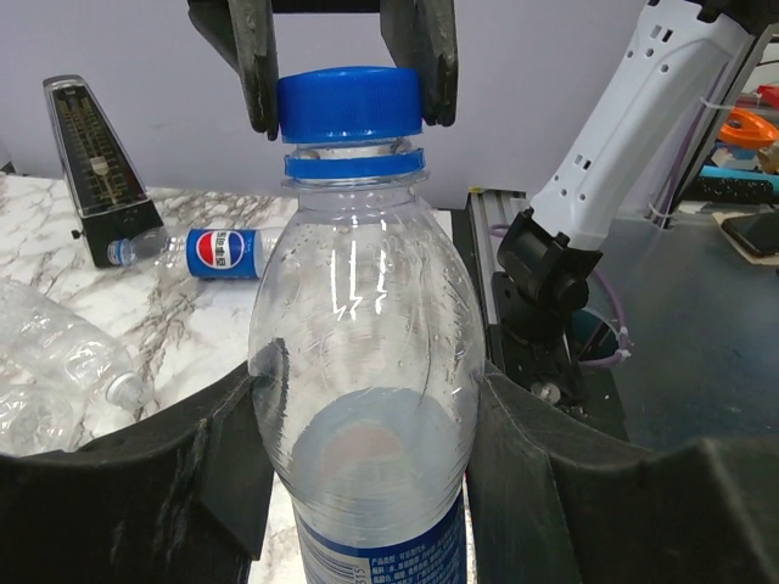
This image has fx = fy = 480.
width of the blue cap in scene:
13 mm
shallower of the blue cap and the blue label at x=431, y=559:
the blue cap
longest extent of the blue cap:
27 mm
